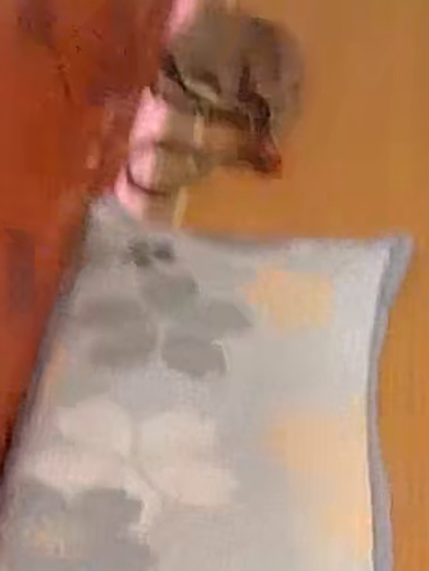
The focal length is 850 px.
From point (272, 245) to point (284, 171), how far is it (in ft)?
0.95

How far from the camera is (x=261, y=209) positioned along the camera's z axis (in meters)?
1.35

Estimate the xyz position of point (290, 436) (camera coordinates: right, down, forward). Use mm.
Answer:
(87, 174, 952)

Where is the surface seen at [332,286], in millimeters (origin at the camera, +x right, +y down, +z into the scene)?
(152, 4, 1089)

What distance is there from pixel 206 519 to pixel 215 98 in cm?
80.9

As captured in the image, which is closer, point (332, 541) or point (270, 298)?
point (332, 541)

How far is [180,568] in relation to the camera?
820 millimetres

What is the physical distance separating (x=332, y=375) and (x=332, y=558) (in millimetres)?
245

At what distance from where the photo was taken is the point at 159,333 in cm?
102.5

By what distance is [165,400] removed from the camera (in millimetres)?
968

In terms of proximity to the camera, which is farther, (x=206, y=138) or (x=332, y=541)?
(x=206, y=138)

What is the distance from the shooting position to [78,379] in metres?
0.96

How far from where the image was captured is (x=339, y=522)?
890 mm

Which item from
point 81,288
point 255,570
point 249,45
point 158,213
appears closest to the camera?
point 255,570

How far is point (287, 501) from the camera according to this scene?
0.89m

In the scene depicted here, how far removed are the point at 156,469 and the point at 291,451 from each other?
0.15 meters

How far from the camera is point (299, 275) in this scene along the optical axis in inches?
43.19

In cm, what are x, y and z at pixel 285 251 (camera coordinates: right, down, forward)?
(9.4, -4.3, 112.0)

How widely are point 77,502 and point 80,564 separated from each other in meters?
0.07

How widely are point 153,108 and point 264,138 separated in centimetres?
18.5

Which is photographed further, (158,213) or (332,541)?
(158,213)

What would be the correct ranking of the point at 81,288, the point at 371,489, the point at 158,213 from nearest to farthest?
1. the point at 371,489
2. the point at 81,288
3. the point at 158,213

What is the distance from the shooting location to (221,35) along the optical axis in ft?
5.03
